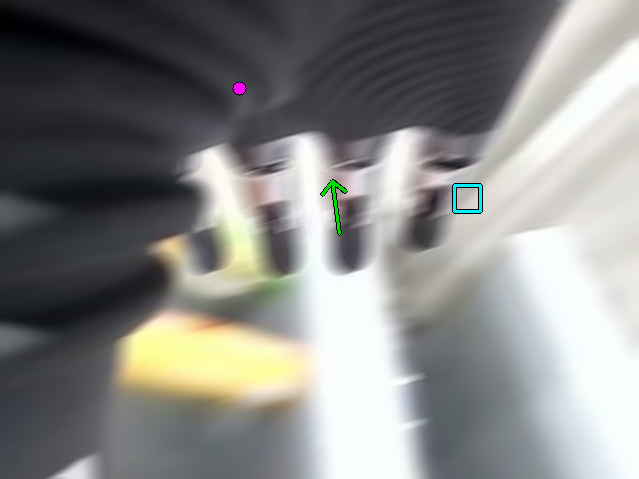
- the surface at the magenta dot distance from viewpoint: 0.069 m
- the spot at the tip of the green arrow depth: 0.154 m
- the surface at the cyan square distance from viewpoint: 1.298 m
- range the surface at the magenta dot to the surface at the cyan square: 1.293 m
